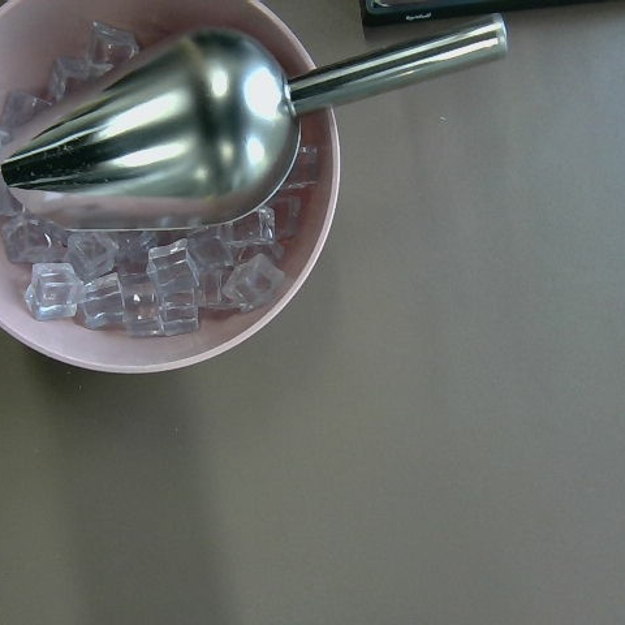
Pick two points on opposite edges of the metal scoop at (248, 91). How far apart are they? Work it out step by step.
Actual size ≈ 7.0 cm
Opposite edges: (212, 30), (292, 164)
Apparent size = √((292 − 212)² + (164 − 30)²) = 156 px
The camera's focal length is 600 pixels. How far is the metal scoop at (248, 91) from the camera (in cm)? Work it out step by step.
Depth = focal length × actual size / apparent size = 600 × 7.0 / 156 = 26.9 cm
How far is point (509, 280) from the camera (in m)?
0.38
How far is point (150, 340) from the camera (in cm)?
33.3
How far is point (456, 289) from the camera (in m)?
0.38
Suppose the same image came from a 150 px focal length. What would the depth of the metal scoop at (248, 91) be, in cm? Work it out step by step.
Depth = focal length × actual size / apparent size = 150 × 7.0 / 156 = 6.7 cm
